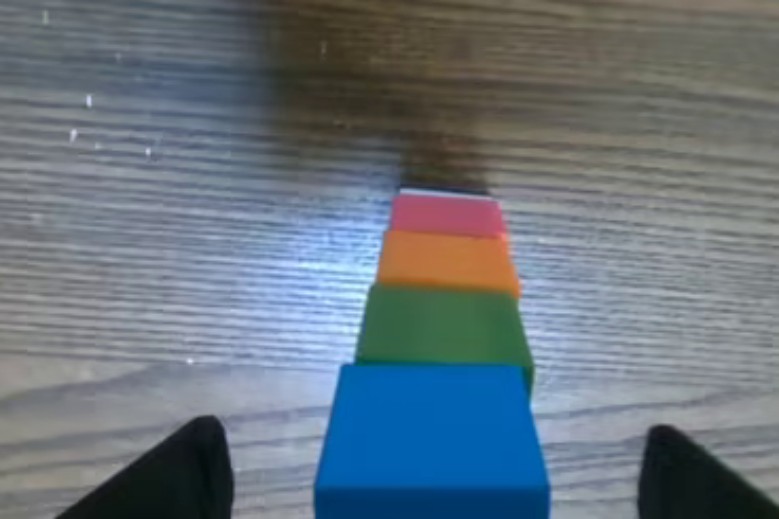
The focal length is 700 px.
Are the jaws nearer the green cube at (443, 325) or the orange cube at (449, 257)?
green cube
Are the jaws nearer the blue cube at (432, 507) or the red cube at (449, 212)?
blue cube
